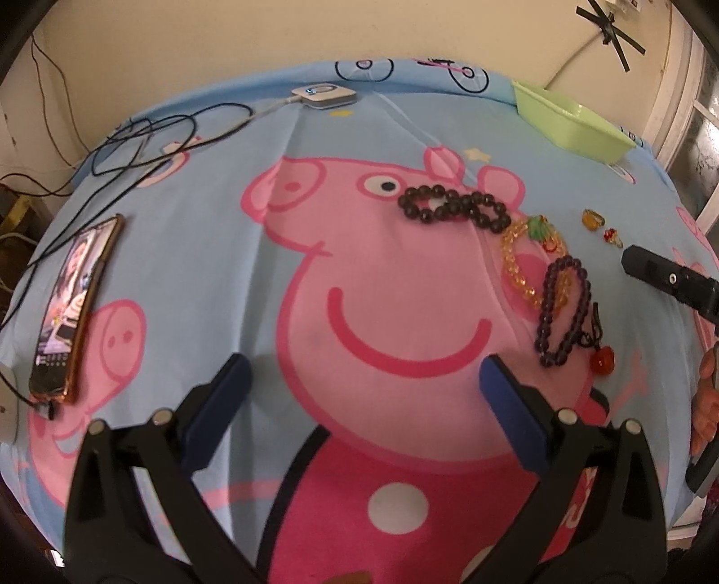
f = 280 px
### The spot at x=503, y=199 is how far from the camera (meters)? Just the number.
0.176

### How far does the camera sit from the spot at x=409, y=188 (meters)? Just the number.
0.171

### distance camera the spot at x=356, y=319
Use meters. Just the number.
0.125

